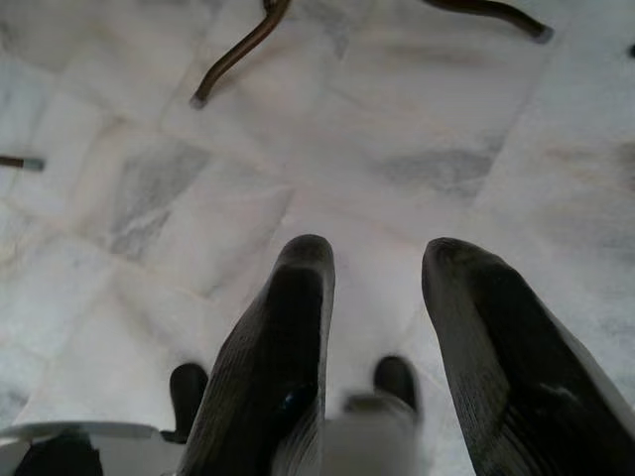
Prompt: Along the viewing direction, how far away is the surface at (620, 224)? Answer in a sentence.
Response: The distance from the camera to the surface at (620, 224) is 24 in.

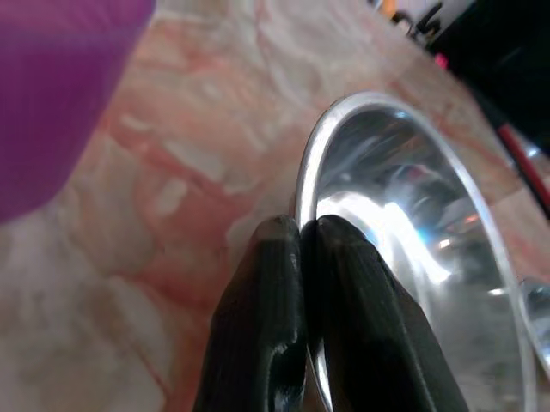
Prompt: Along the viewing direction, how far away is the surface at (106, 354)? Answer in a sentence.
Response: The distance from the camera to the surface at (106, 354) is 4 in.

